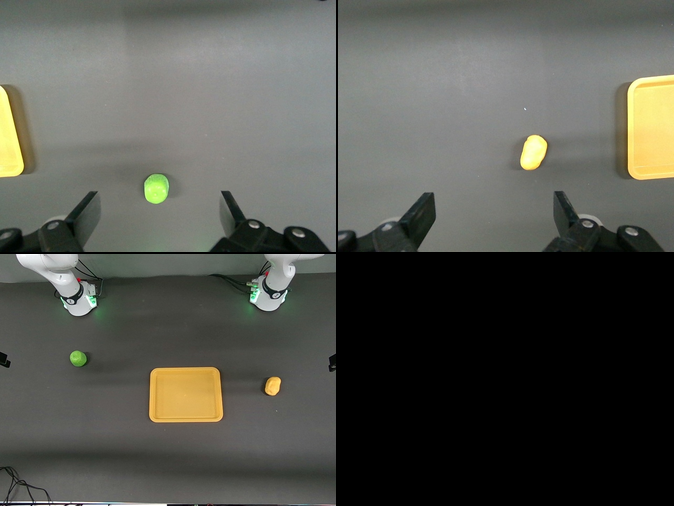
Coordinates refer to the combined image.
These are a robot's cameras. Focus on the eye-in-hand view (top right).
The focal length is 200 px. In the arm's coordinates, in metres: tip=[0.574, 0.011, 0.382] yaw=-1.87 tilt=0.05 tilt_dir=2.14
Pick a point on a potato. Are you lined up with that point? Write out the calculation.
Potato: at (533, 152)
Where the gripper would land: (508, 133)
Error right in the picture: about 0.062 m
Error up in the picture: about -0.039 m
Picture right, in the arm's axes = (cos(yaw), sin(yaw)) = (cos(-1.87), sin(-1.87)) = (-0.295, -0.956)
Picture up, in the arm's axes = (-sin(yaw), cos(yaw)) = (0.956, -0.295)
Move = error right * picture right + error up * picture up = 0.062 * (-0.295, -0.956) + (-0.039) * (0.956, -0.295) = (-0.056, -0.048) m
Goal = tip + move = (0.574, 0.011) + (-0.056, -0.048) = (0.518, -0.037) m
Length of the move = sqrt((-0.056)^2 + (-0.048)^2) = 0.074 m
Lined up (within 0.02 m)? 0.074 >= 0.02, so no
